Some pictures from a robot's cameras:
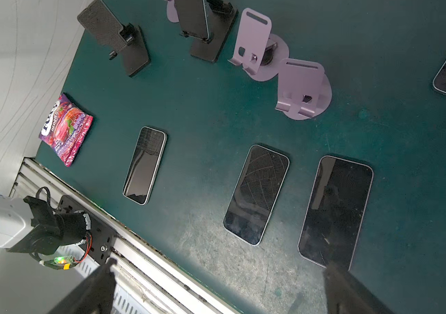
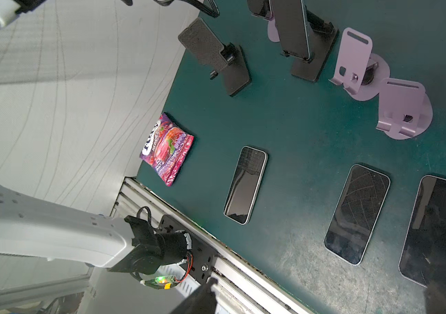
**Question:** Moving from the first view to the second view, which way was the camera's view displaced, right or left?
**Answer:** left

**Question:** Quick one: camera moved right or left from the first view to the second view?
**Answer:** left

